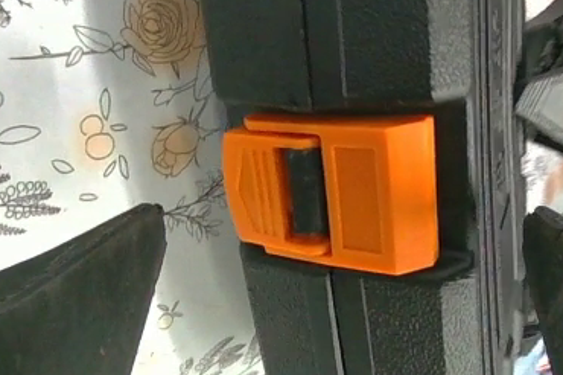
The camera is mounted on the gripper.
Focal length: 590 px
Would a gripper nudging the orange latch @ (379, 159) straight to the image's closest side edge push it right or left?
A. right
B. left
A

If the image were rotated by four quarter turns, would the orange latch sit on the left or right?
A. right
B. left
A

